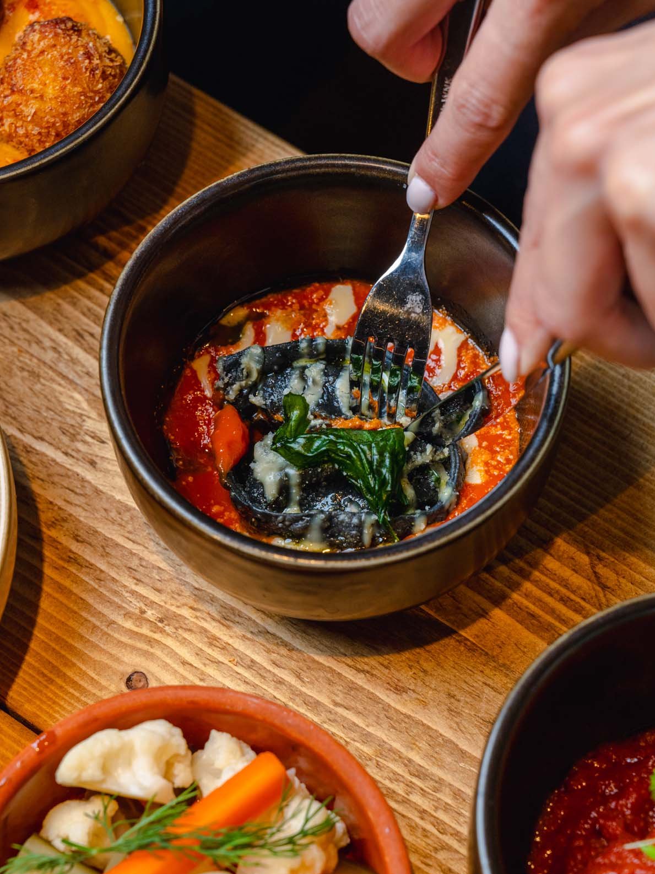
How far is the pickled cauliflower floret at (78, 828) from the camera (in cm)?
62.2
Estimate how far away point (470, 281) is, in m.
0.680
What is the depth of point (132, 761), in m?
0.619
